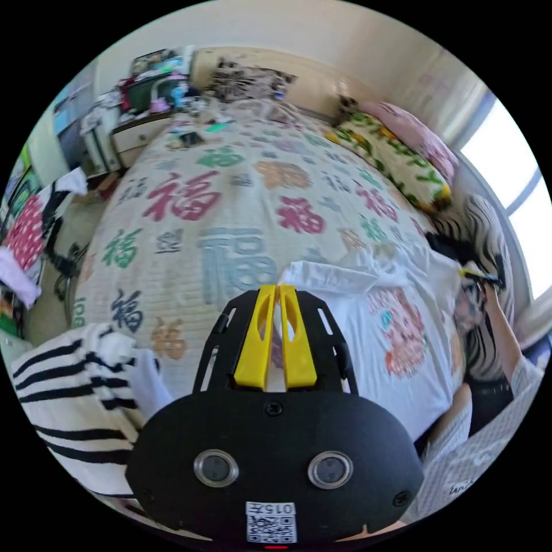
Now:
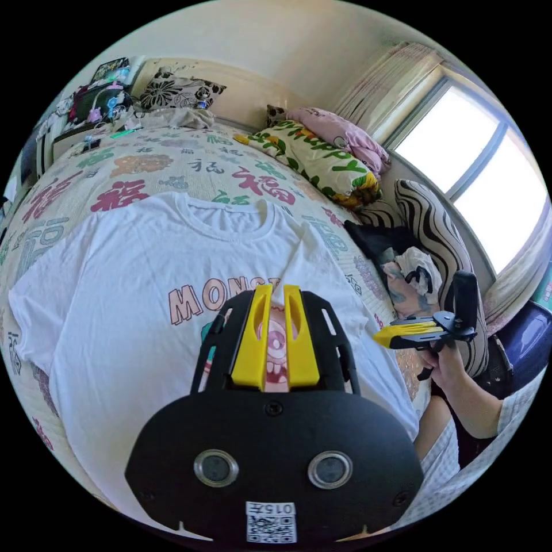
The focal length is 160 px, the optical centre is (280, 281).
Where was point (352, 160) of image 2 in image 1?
[430, 170]
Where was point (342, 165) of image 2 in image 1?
[423, 175]
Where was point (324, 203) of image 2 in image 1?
[410, 212]
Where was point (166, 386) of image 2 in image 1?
[371, 341]
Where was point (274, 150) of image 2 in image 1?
[363, 151]
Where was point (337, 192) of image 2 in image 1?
[419, 201]
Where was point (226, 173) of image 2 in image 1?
[351, 191]
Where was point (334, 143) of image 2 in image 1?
[414, 149]
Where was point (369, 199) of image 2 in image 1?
[442, 206]
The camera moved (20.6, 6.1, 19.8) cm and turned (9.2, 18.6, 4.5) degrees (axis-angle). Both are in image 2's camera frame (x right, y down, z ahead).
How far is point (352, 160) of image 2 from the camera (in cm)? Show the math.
Match in image 1: (430, 170)
Lens distortion: too large to triangulate
Depth by eye ≈ 64.1 cm
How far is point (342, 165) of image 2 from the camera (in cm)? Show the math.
Match in image 1: (423, 175)
Lens distortion: too large to triangulate
Depth by eye ≈ 63.5 cm
